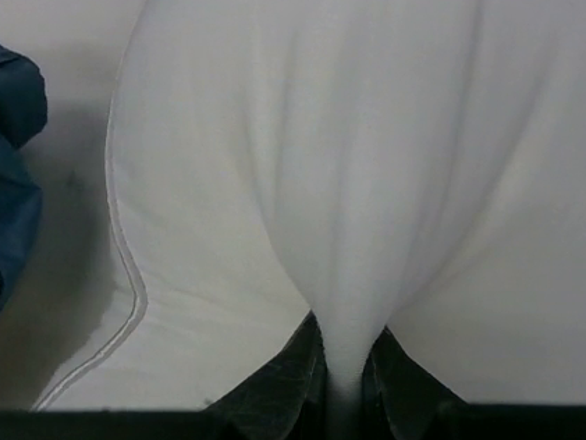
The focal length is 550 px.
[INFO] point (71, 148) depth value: 383 millimeters
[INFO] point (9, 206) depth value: 270 millimeters
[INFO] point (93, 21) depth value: 423 millimeters
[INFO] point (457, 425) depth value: 32 millimeters
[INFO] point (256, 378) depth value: 93 millimeters
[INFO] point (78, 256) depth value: 355 millimeters
